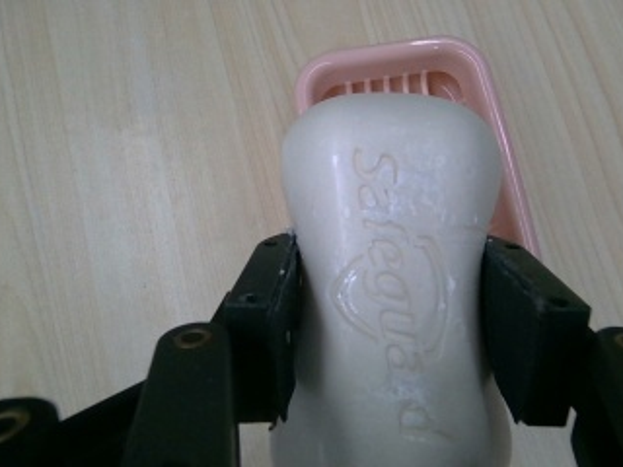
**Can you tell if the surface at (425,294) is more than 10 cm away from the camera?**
no

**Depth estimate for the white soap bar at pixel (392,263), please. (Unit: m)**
The distance between the lens and the white soap bar at pixel (392,263) is 0.078 m.

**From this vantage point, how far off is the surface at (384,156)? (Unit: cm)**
The z-distance from the camera to the surface at (384,156) is 8.0 cm.

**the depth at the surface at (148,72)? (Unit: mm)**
The estimated depth of the surface at (148,72) from the camera is 219 mm.

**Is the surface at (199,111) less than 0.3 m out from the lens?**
yes

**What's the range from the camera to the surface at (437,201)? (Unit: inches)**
The range from the camera to the surface at (437,201) is 3.1 in.

